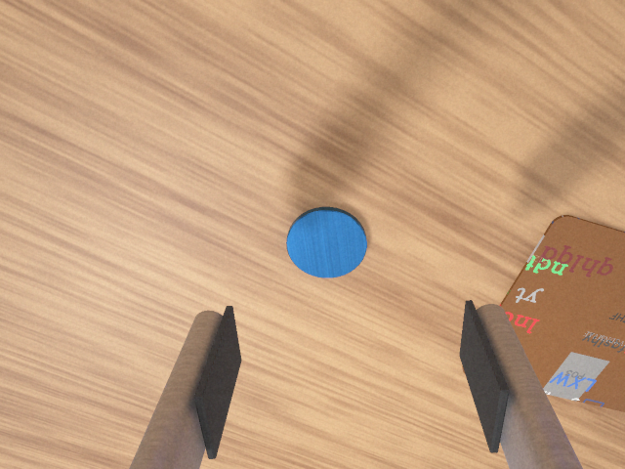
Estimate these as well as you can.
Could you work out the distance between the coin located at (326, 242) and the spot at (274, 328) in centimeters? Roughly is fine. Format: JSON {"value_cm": 3}
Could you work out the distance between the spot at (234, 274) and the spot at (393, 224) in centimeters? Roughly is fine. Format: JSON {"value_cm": 4}
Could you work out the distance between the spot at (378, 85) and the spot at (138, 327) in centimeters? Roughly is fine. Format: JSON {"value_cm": 9}
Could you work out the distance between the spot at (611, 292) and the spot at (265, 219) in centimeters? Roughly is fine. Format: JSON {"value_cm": 9}
